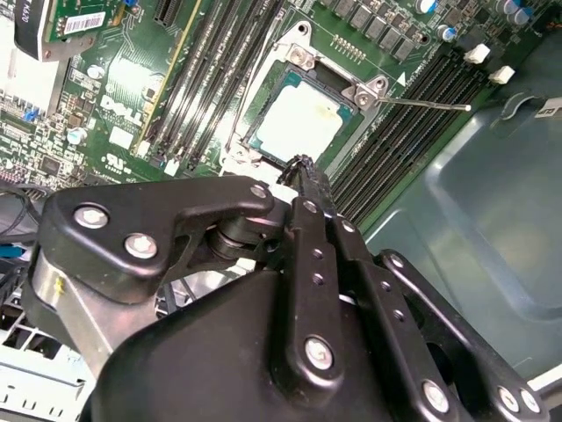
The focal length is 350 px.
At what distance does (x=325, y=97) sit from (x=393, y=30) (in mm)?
50

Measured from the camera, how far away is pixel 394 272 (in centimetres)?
11.7

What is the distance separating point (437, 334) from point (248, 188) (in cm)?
7.5

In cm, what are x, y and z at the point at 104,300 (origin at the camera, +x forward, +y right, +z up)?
(7.0, -3.6, -1.9)

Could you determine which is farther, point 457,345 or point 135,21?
point 135,21

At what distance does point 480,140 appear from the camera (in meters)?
0.21

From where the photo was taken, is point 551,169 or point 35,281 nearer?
point 35,281

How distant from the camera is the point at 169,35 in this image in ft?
0.64

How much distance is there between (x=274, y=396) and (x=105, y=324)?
0.113 feet

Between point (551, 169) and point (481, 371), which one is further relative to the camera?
point (551, 169)

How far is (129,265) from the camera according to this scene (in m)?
0.07

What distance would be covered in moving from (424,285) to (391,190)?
137 mm

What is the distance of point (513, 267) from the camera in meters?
0.15

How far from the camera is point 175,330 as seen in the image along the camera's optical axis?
0.06 meters

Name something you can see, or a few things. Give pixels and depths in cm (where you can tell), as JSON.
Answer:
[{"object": "cpu", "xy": [299, 122], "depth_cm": 21.4}, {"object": "thin lever", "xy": [430, 104]}]

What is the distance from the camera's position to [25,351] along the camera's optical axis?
0.23 meters

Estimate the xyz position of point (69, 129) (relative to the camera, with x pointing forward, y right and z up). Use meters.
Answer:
(0.225, -0.137, 0.051)

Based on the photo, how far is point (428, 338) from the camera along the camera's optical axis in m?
0.11
